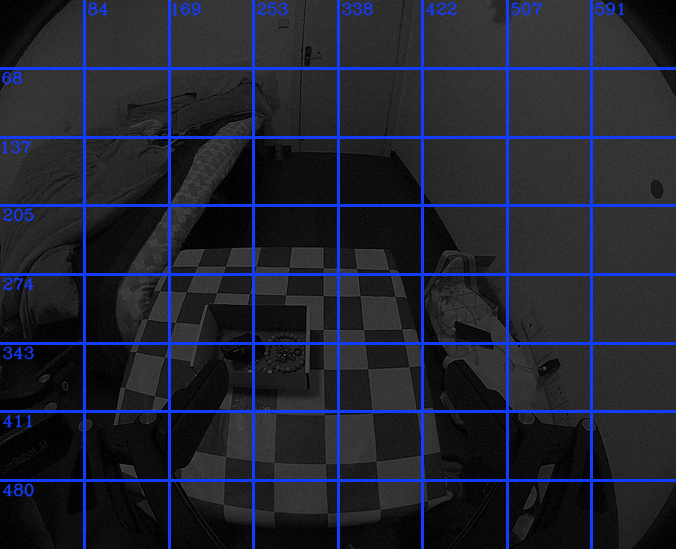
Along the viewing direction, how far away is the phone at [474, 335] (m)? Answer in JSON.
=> {"result_m": 0.733}
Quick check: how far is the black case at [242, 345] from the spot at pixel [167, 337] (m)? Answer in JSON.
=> {"result_m": 0.182}
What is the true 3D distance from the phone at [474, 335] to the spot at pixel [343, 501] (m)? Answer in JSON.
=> {"result_m": 0.649}
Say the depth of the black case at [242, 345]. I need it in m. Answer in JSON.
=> {"result_m": 0.367}
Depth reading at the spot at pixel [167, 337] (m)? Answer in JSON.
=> {"result_m": 0.409}
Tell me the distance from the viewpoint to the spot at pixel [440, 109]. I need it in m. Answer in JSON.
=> {"result_m": 1.175}
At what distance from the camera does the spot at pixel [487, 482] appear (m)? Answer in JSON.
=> {"result_m": 0.555}
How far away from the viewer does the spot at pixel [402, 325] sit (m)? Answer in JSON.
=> {"result_m": 0.473}
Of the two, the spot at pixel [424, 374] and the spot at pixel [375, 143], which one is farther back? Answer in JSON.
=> {"result": "spot at pixel [375, 143]"}
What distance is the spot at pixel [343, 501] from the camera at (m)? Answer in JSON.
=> {"result_m": 0.267}
